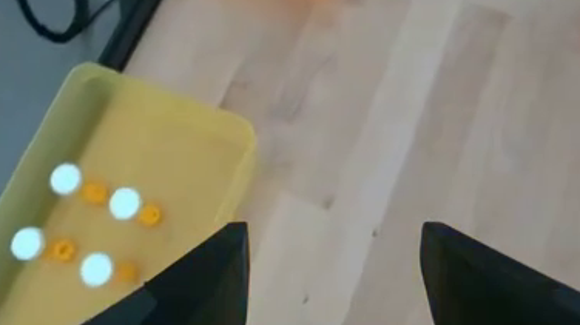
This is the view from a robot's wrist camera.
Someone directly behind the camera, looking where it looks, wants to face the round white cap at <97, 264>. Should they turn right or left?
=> left
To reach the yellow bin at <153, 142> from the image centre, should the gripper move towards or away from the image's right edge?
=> away from
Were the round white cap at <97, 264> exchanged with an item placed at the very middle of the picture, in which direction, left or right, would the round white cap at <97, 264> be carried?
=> right
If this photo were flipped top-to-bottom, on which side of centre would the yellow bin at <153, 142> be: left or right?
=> left
